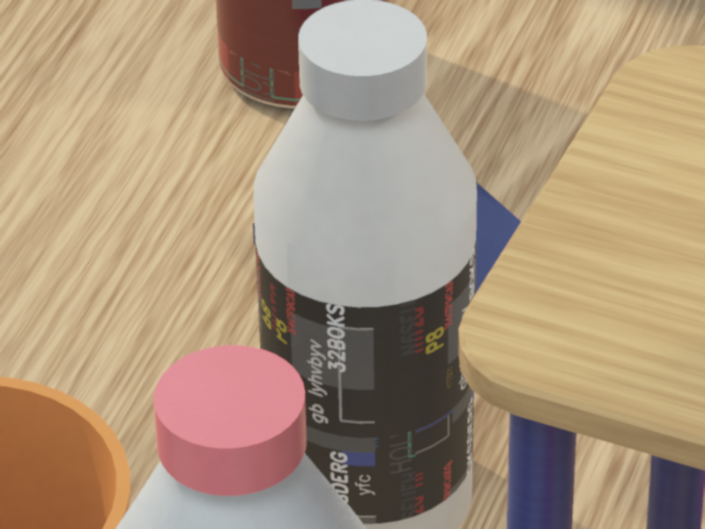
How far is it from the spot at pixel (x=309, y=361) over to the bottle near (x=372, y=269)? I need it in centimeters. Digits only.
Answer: 3.6
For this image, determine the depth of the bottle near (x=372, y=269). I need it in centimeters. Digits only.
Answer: 72.9
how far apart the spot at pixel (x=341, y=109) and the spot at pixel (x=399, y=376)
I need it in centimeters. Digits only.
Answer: 7.5
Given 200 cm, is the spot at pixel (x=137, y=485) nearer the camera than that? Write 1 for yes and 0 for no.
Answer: 1
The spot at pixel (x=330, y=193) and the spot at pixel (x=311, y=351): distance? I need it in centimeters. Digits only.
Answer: 4.6
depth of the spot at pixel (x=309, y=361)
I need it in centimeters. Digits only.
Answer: 75.3
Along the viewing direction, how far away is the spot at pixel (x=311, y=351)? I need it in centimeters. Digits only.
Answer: 75.0
